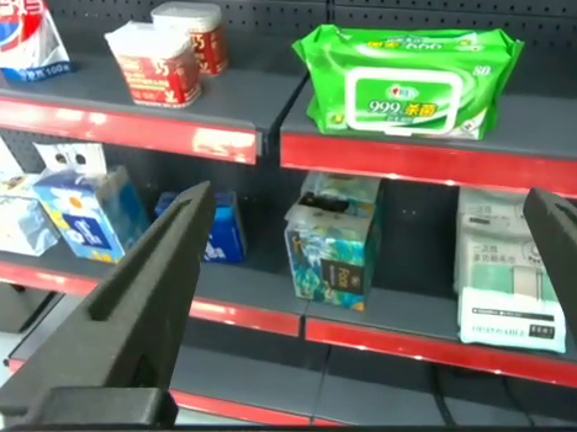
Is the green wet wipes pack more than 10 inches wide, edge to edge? nope
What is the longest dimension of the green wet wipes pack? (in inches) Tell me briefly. 7.7 inches or so.
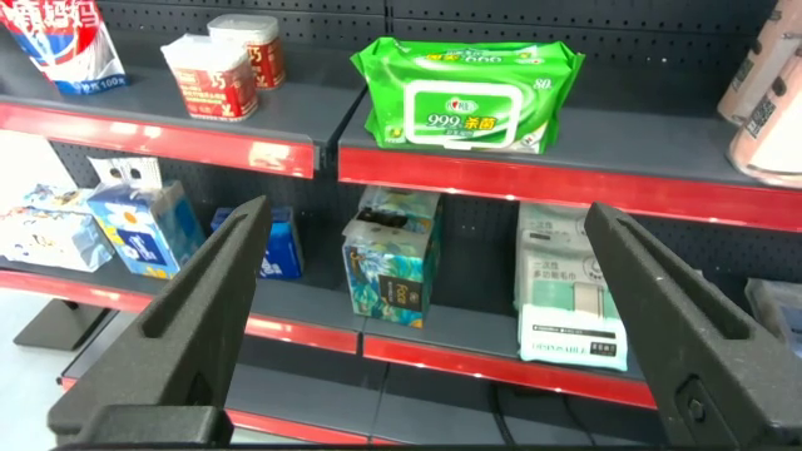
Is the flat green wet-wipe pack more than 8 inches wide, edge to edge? nope
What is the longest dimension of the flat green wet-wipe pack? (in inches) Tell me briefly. 7.7 inches or so.
